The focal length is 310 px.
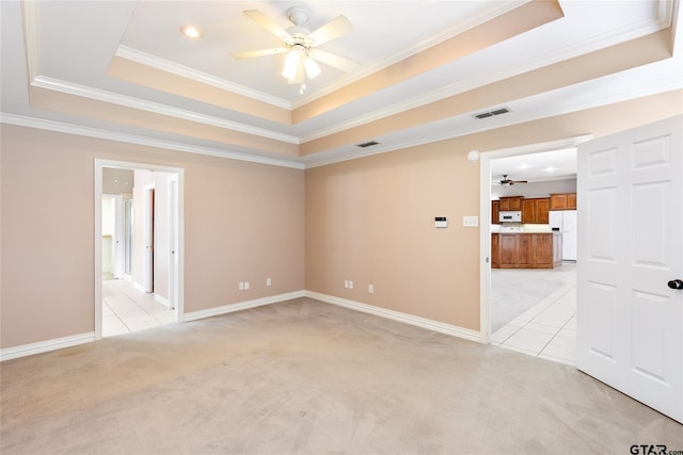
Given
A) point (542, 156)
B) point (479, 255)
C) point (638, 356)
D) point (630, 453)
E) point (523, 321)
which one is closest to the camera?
point (630, 453)

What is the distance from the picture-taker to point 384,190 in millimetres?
4750

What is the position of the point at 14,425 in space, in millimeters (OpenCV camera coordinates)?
(-2303, 1397, 2154)

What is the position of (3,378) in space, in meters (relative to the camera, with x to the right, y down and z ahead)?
(-3.10, 1.39, 2.81)

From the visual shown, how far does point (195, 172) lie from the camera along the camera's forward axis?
4.62 metres

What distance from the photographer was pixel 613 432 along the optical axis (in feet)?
6.82

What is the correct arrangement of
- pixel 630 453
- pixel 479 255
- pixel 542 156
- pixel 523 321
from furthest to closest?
pixel 542 156 → pixel 523 321 → pixel 479 255 → pixel 630 453

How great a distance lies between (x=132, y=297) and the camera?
19.8ft

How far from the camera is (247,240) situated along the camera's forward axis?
523 cm

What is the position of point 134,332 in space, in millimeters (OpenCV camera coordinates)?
(-2720, 1392, 4031)

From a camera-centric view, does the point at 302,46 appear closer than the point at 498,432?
No

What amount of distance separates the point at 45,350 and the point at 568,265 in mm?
12432

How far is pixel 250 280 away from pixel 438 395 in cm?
364

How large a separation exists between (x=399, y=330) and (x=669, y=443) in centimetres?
250

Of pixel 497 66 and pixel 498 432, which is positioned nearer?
pixel 498 432

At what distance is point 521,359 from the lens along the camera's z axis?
10.6ft

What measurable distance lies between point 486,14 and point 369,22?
94cm

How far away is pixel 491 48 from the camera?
2.51m

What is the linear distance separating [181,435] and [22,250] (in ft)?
9.80

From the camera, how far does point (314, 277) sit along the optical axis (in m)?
5.90

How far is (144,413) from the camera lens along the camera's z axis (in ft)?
7.54

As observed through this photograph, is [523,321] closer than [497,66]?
No

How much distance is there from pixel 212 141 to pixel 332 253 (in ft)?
8.77
